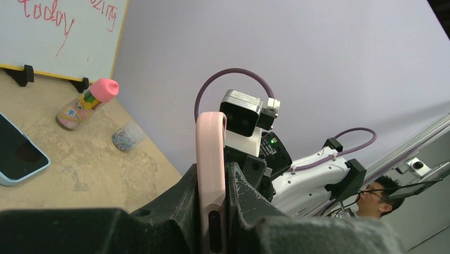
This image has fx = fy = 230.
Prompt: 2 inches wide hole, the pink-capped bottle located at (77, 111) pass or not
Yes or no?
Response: Yes

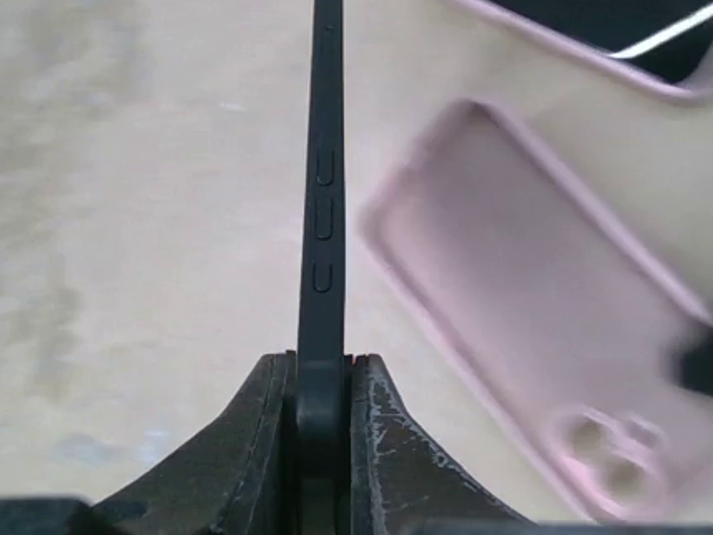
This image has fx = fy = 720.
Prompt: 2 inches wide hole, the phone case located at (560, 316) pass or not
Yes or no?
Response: No

